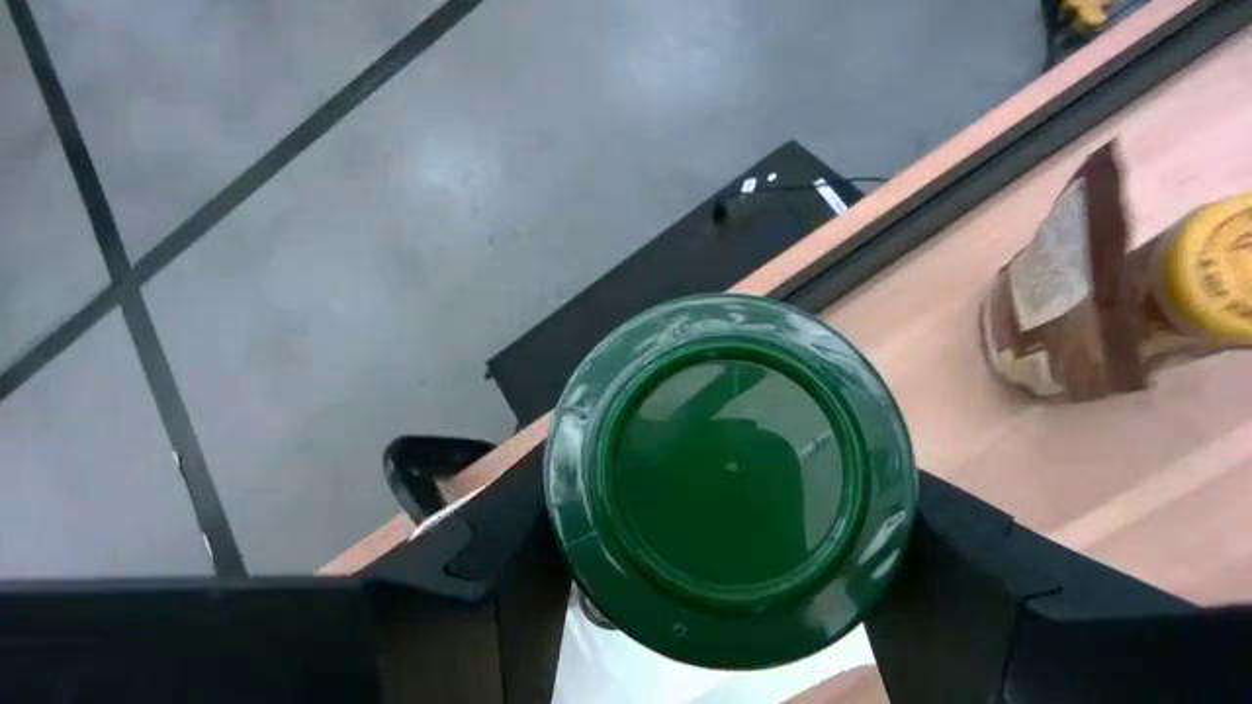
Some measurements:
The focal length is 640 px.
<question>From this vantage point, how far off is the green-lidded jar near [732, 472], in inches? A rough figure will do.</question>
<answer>Roughly 3 in.</answer>
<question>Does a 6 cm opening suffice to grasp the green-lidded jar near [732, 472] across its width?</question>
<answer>Yes.</answer>
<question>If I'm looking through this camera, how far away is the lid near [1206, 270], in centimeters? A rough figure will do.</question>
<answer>Roughly 20 cm.</answer>
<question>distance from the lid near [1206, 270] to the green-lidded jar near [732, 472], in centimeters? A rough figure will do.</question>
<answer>Roughly 21 cm.</answer>
